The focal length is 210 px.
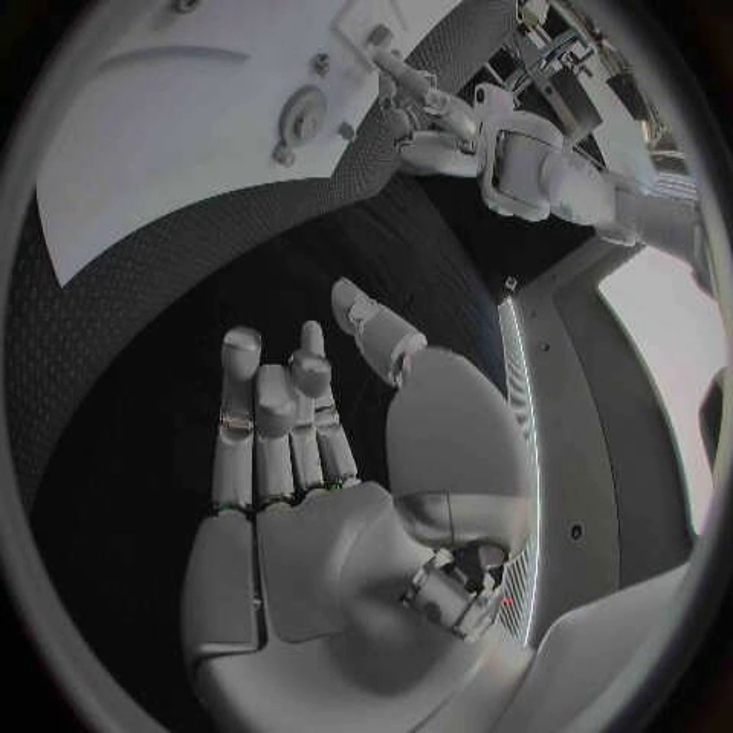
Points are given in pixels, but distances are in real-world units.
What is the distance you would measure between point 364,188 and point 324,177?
0.881 ft

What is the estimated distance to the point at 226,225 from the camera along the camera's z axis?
0.647 feet

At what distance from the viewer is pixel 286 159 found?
174 millimetres

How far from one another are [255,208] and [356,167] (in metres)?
0.27

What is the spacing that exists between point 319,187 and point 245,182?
0.19 meters

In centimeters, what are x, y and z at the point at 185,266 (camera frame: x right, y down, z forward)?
(-20.1, -9.2, 17.5)

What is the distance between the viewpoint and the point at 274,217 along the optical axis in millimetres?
278

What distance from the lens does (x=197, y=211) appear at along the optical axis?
143 millimetres

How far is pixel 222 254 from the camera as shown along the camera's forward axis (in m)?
0.23

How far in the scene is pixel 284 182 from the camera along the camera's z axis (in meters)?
0.23

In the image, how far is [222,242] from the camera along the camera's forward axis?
0.689ft

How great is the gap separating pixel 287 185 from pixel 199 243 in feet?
0.47

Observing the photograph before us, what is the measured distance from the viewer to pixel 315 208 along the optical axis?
14.94 inches

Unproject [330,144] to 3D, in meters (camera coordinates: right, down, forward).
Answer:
(-0.045, -0.266, 0.238)

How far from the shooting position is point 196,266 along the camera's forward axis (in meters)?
0.19

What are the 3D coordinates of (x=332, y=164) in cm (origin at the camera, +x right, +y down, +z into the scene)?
(-4.9, -28.1, 29.1)
